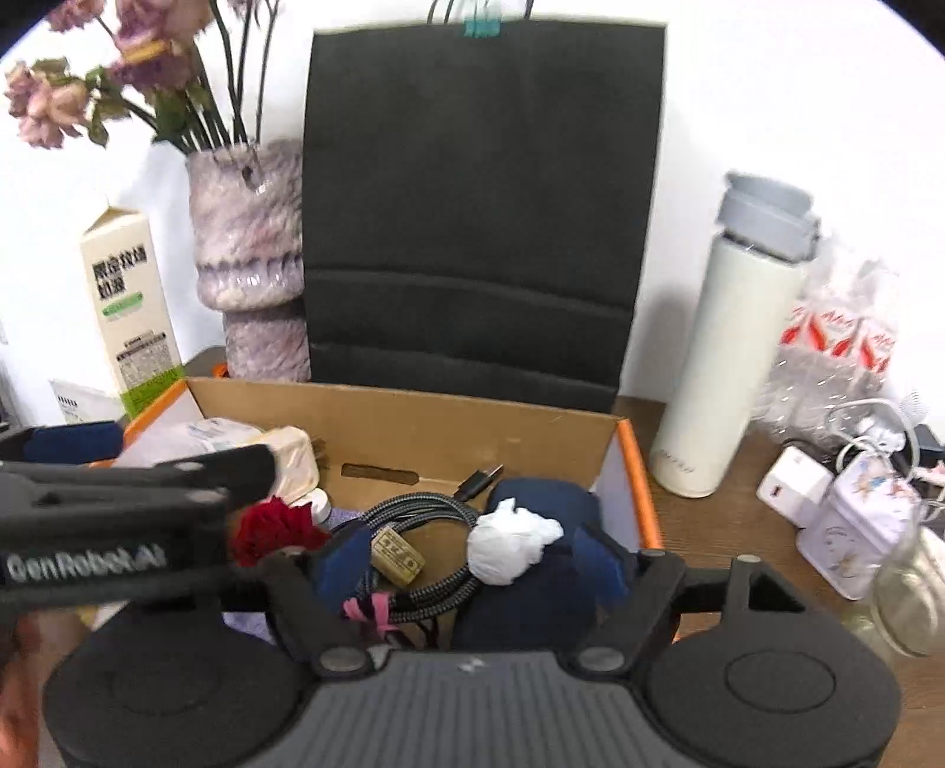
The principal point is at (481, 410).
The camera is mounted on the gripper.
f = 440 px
[request] in camera coordinates (x right, y down, z forward), what is the position of the white flask? use m.
[reply] (0.163, -0.045, 0.240)
[request] Where would the white charger be in the camera's coordinate system (x right, y down, z forward)? Give x, y, z in m.
[reply] (0.251, 0.047, 0.279)
[request] Report x, y, z in m for the crumpled white tissue, relative to the camera, with axes x right, y down, z forward.
[reply] (0.017, 0.058, 0.199)
